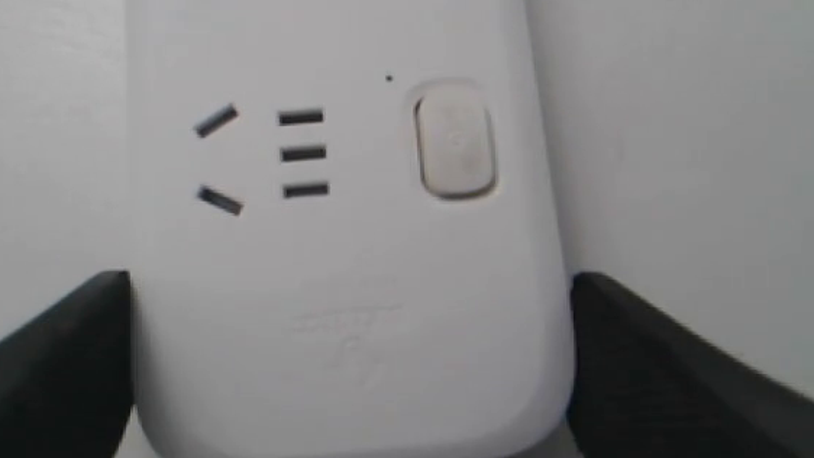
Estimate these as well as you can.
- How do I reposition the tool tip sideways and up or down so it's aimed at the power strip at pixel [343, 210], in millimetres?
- left by 2 mm, up by 26 mm
